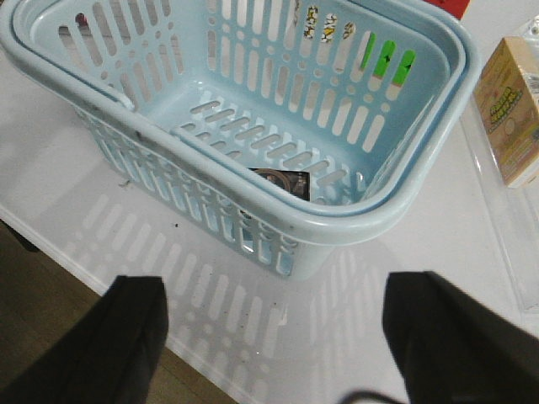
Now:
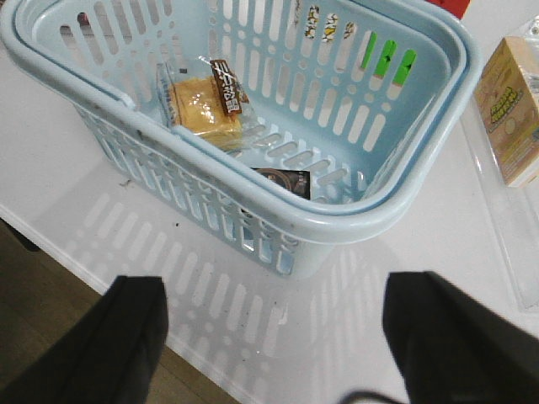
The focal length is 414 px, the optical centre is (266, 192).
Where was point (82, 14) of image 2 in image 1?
[80, 15]
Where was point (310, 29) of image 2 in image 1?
[309, 29]
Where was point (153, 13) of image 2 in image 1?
[152, 14]
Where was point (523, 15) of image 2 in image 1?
[522, 15]
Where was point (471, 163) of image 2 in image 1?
[470, 164]
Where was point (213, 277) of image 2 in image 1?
[212, 278]
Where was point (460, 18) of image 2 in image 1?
[459, 18]
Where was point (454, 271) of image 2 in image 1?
[454, 272]
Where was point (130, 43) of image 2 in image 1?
[129, 44]
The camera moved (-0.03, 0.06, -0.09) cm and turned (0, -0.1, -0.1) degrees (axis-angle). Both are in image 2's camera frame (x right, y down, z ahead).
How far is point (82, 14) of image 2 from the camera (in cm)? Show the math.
Same point in image 1: (80, 15)
Lens distortion: small
Without the rotation = (80, 15) rotated by (0, 0.1, 0.1) degrees = (81, 15)
Parallax in x = 81 - 82 = -1 px, too small to triangulate
Depth ~ 37.6 cm
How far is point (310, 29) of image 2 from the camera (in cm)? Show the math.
Same point in image 1: (309, 29)
Lens distortion: small
Without the rotation = (309, 29) rotated by (0, 0.1, 0.1) degrees = (310, 29)
Parallax in x = 310 - 310 = 0 px, too small to triangulate
Depth ~ 38.8 cm
